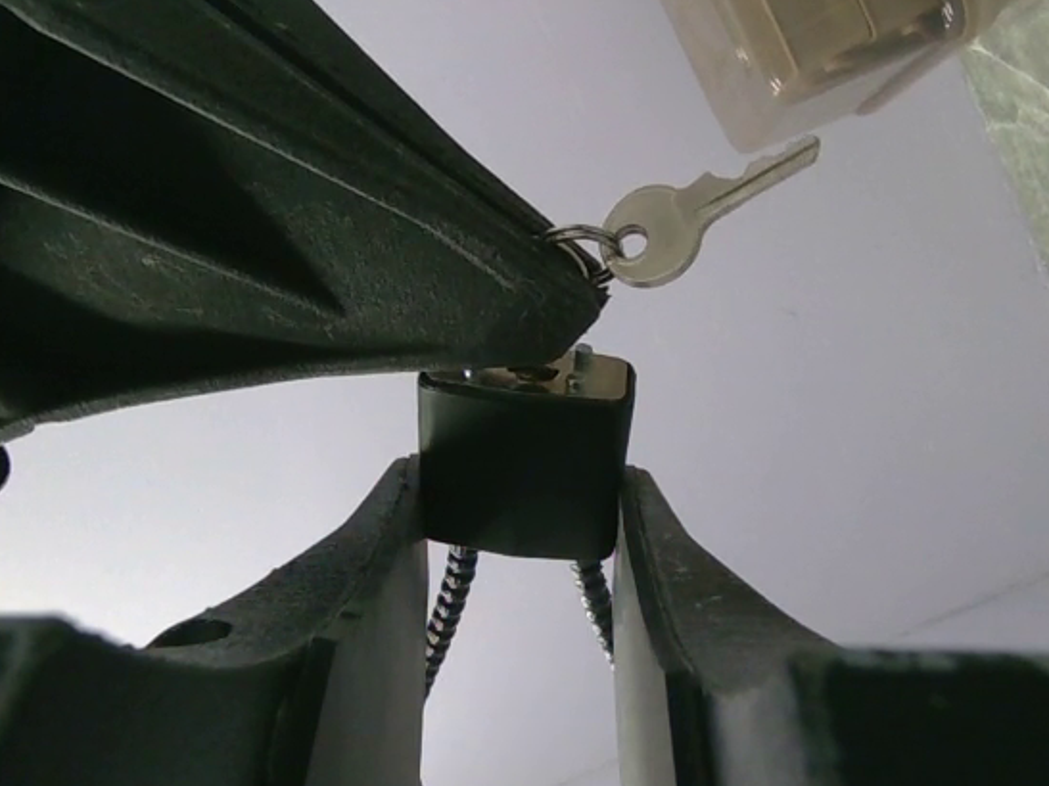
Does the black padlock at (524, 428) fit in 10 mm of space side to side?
No.

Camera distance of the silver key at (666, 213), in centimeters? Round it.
Approx. 12 cm.

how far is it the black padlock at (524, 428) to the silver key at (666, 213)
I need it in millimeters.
Approx. 38 mm.

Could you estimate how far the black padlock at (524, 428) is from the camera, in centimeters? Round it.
Approx. 13 cm.

